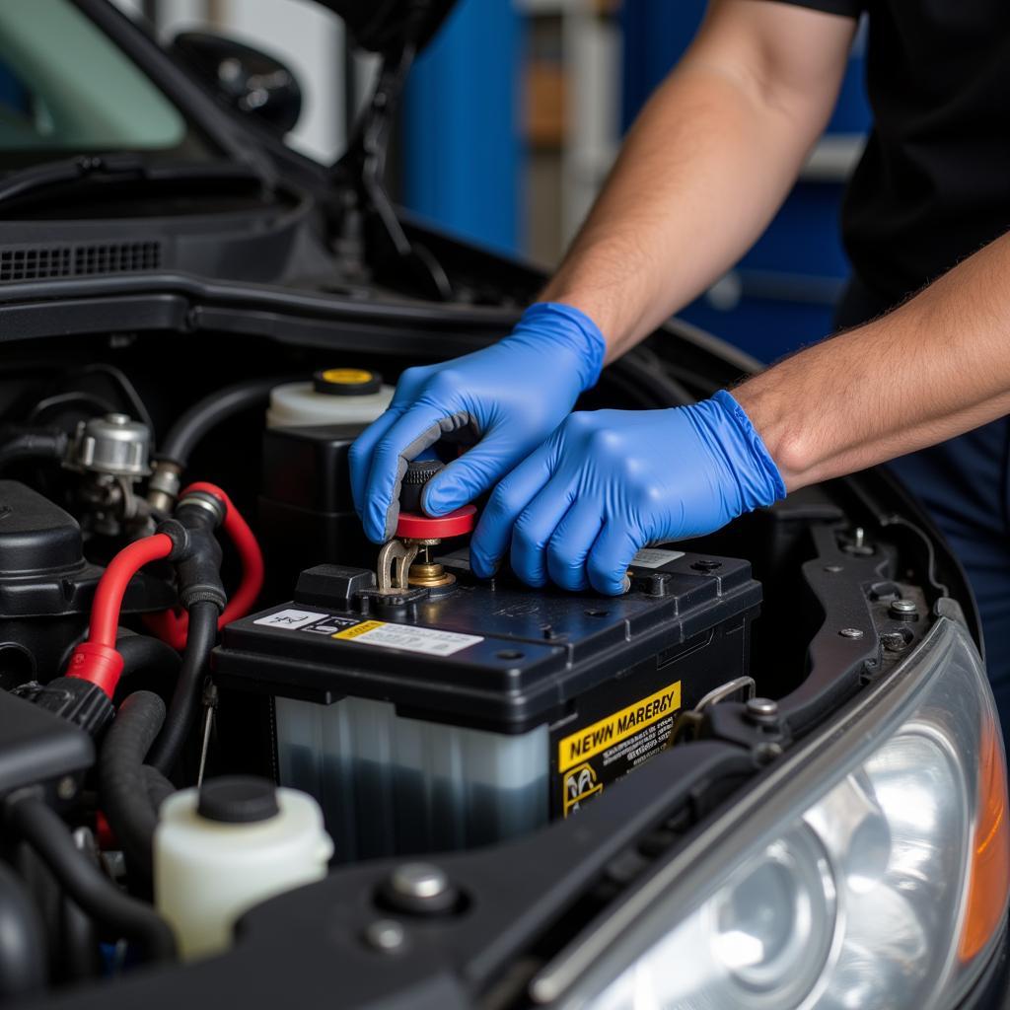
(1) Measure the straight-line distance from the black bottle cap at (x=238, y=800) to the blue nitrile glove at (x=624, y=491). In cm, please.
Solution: 37.9
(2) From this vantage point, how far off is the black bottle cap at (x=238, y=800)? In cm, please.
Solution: 87.2
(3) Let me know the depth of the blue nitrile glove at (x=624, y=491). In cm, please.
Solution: 117.8
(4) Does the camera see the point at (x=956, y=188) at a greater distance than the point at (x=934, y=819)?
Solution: yep
